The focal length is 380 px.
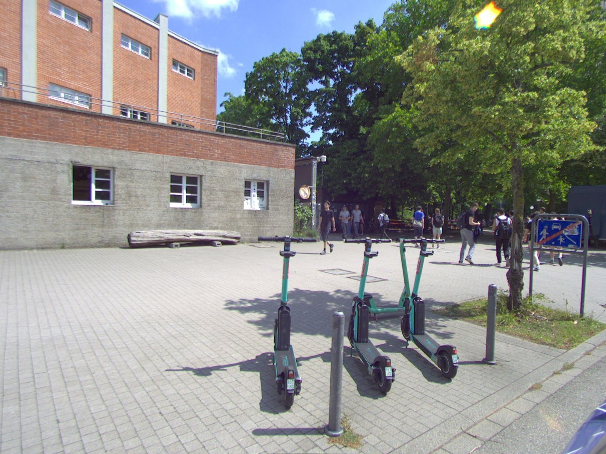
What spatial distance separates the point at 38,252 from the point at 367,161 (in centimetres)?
2059

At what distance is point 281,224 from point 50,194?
27.3 feet

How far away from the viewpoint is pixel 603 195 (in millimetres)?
18012

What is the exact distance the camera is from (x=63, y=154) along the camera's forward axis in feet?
37.0

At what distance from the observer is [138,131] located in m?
12.6

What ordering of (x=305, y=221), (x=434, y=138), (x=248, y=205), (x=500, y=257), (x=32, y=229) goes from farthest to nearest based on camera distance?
(x=305, y=221) → (x=248, y=205) → (x=500, y=257) → (x=32, y=229) → (x=434, y=138)

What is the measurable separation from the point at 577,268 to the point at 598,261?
2882mm

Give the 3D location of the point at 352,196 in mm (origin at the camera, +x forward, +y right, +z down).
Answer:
(28870, 3803, -2227)

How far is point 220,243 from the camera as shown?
13756mm

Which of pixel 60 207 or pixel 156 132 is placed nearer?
pixel 60 207

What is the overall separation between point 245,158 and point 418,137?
31.8ft

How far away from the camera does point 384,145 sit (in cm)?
2037

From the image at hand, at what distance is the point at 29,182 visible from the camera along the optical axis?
10831 millimetres

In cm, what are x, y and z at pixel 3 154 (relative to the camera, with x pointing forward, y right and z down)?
(1046, -829, -193)

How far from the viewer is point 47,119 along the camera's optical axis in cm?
1103

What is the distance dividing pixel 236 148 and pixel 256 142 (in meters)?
0.99

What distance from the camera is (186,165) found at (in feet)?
44.6

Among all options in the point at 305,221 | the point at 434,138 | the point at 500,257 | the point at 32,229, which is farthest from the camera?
the point at 305,221

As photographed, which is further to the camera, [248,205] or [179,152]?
[248,205]

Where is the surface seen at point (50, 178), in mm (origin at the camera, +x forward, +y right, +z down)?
(11159, -7464, -1390)

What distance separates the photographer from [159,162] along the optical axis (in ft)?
42.7

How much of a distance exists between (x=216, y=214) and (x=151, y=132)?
11.8 feet

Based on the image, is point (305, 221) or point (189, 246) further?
point (305, 221)
